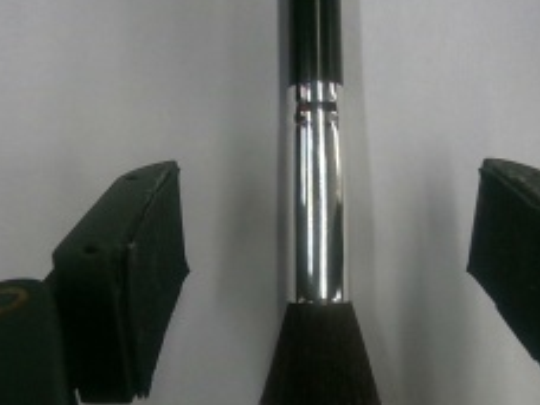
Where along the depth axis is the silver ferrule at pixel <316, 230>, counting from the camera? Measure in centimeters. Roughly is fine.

The depth is 11 centimeters.

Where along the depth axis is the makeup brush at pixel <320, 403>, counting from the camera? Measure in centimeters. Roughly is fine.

The depth is 10 centimeters.

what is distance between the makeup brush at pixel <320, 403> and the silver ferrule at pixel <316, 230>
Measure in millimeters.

Just about 34 millimeters.

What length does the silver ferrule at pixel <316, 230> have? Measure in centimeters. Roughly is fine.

Roughly 5 centimeters.

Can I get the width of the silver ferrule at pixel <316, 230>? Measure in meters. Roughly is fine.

About 0.01 meters across.

